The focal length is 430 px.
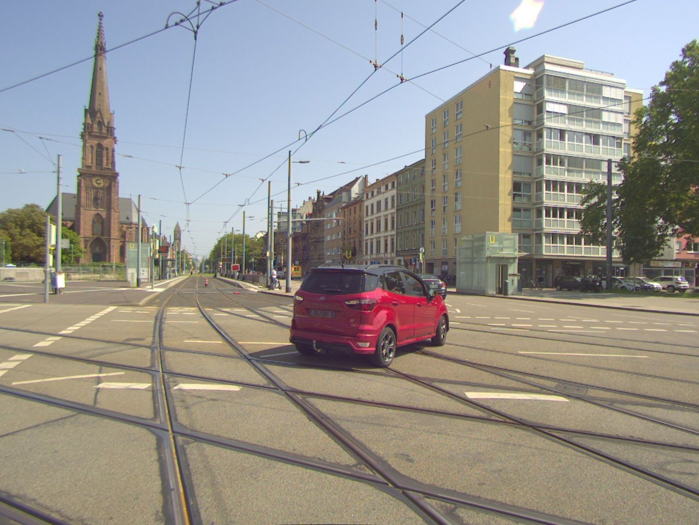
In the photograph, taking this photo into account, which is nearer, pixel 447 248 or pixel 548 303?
pixel 548 303

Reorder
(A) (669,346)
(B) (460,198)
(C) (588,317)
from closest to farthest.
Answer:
(A) (669,346), (C) (588,317), (B) (460,198)

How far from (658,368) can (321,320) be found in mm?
5475

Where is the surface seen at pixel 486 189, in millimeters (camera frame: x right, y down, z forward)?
(15052, -7734, 48137)

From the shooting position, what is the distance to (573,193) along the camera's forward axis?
48721 mm

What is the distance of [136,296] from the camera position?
19.7m

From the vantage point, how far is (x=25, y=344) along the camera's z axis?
26.5ft

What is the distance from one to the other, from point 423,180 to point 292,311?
5674 centimetres

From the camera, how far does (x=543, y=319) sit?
1351 cm

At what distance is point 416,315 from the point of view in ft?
26.1

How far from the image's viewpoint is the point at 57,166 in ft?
78.9

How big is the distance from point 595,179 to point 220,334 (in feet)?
141

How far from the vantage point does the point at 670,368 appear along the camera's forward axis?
7.19 metres

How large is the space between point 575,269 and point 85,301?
4977 centimetres

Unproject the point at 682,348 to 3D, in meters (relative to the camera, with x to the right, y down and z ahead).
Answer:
(6.66, 1.65, 8.96)

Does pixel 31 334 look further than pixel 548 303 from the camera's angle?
No

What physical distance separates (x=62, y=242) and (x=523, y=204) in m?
43.2

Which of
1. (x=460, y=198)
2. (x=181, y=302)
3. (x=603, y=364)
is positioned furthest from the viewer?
(x=460, y=198)

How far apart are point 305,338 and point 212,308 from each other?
10593 mm

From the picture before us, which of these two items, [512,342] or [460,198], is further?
[460,198]

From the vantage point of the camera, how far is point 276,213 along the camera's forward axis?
1397 inches

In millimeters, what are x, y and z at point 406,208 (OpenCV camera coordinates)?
(8658, -7806, 65909)

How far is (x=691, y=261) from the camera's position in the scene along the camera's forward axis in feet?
180
